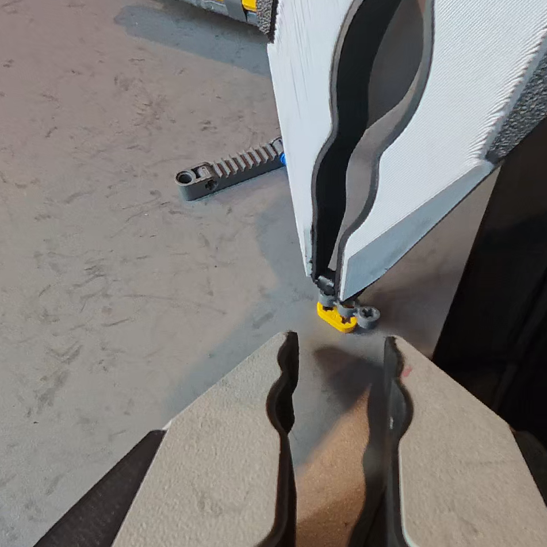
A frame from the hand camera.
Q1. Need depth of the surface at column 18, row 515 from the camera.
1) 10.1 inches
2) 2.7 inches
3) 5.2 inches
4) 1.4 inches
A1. 3)

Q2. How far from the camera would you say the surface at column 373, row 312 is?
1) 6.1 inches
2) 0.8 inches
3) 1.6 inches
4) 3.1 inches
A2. 1)

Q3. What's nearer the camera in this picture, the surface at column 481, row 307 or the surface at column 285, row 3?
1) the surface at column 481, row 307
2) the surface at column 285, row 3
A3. 2)

